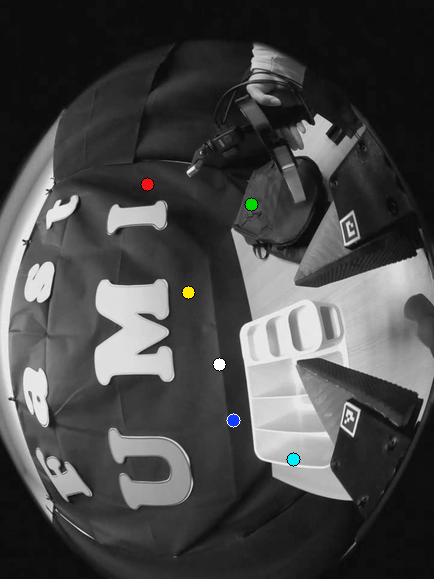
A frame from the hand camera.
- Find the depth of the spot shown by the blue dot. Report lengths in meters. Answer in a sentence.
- The spot shown by the blue dot has a depth from the camera of 0.500 metres.
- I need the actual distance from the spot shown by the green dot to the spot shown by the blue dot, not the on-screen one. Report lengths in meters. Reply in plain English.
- Straight-line distance, the spot shown by the green dot to the spot shown by the blue dot: 0.687 metres.
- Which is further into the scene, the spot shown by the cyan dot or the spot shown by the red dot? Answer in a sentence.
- Of the spot shown by the cyan dot and the spot shown by the red dot, the one with the larger depth is the spot shown by the red dot.
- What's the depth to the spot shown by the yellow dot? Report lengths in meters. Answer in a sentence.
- The spot shown by the yellow dot is at a depth of 0.624 metres.
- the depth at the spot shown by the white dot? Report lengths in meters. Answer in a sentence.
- In this image, the depth of the spot shown by the white dot is roughly 0.563 metres.
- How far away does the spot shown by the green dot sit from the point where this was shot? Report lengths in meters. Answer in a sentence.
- The camera depth at the spot shown by the green dot is 0.553 metres.
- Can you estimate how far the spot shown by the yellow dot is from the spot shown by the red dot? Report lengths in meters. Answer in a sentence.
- From the spot shown by the red dot to the spot shown by the yellow dot it is 0.544 metres.
